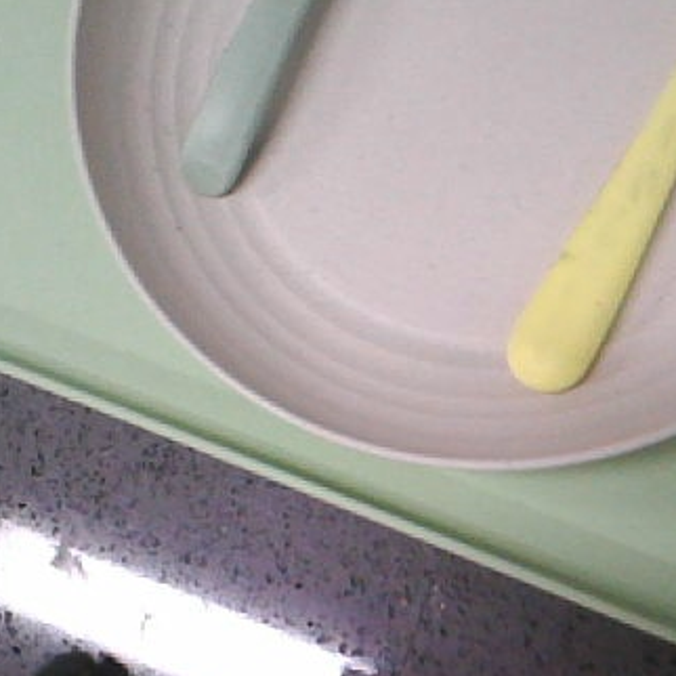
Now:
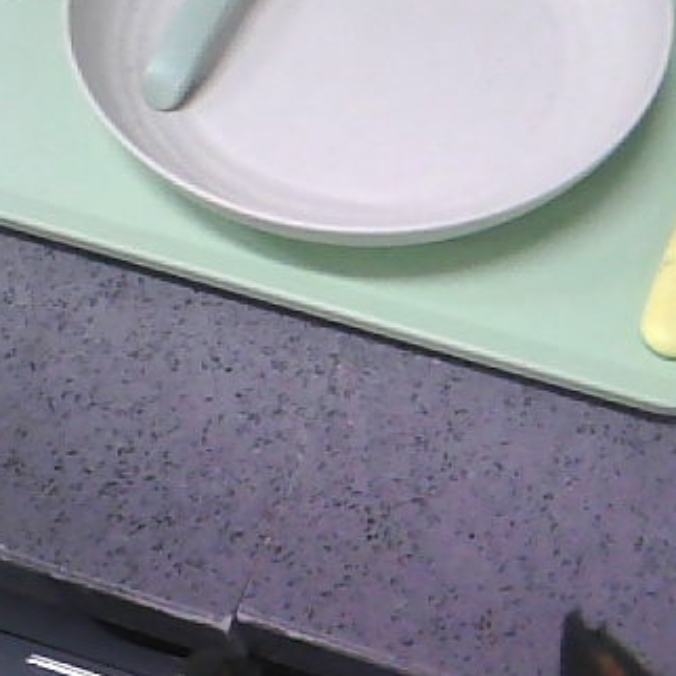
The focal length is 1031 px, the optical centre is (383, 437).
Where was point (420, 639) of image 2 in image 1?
out of view
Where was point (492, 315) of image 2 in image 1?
[641, 532]
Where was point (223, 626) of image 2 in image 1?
out of view
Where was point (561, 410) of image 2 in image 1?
out of view
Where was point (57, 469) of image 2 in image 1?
out of view
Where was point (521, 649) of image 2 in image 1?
out of view
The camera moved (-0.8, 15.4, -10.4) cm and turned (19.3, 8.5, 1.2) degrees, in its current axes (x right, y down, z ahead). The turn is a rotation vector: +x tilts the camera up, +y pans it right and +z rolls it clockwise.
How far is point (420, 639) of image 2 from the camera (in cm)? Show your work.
Match in image 1: out of view, so can't triangulate
Depth by eye: about 30.6 cm
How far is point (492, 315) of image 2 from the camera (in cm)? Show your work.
Match in image 1: (641, 532)
Lens distortion: small
Corrected for the turn = (641, 532) rotated by (-19.3, -8.5, -1.2) degrees = (504, 896)
Shift in y = 896 - 315 = 581 px
Pixels from centre = 896 - 437 = 459 px
Depth = (focal length * move down - pixels from centre * move ahead) / shift = (1031 * 15.4 - 459 * (-10.4)) / 581 = (15877.4 - (-4773.6)) / 581 = 20651 / 581 = 35.5 cm
